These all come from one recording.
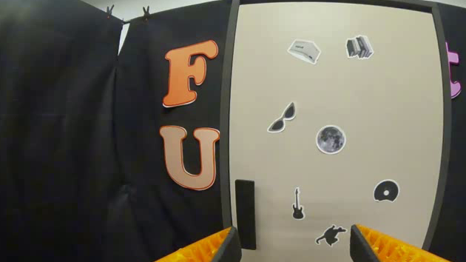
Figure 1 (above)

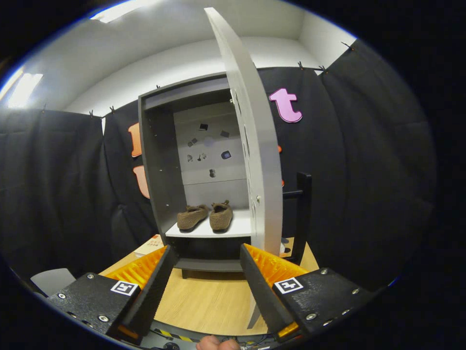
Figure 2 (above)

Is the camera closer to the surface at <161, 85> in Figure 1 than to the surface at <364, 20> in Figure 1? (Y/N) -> N.
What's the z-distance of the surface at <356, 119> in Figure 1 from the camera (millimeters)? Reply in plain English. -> I'd say 309 mm.
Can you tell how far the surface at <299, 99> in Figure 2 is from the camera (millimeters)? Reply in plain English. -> That's 827 mm.
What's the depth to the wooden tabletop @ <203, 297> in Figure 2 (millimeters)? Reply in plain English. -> 420 mm.
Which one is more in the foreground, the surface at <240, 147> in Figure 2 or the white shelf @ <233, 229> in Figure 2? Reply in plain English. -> Closer: the white shelf @ <233, 229> in Figure 2
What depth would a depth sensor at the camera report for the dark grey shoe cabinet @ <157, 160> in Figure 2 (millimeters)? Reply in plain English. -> The depth is 558 mm.
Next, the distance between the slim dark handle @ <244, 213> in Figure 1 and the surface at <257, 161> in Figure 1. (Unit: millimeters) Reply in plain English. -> Roughly 96 mm.
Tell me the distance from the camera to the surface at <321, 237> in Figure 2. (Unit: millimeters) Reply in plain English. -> About 869 mm from the camera.
